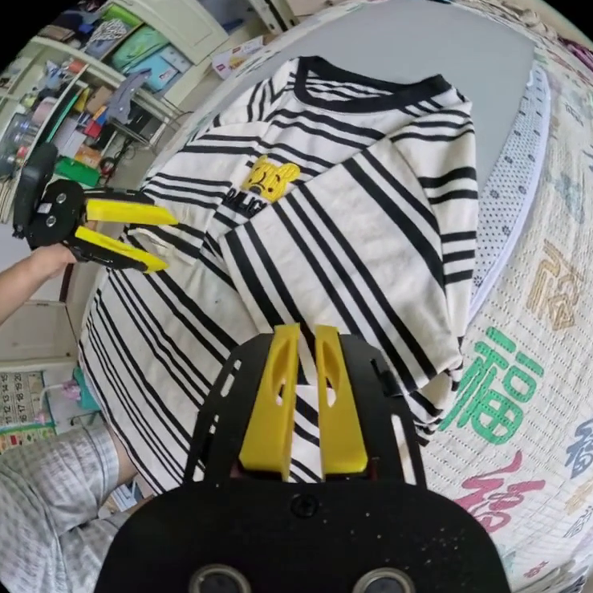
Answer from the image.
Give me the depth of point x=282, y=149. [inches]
Around 10.2 inches
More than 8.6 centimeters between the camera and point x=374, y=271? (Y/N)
Y
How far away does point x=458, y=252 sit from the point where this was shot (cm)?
Around 17.4 centimeters
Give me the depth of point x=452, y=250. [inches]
Around 6.9 inches
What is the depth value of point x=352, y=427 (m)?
Around 0.062 meters
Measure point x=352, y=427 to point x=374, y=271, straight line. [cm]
Around 16.5 centimeters
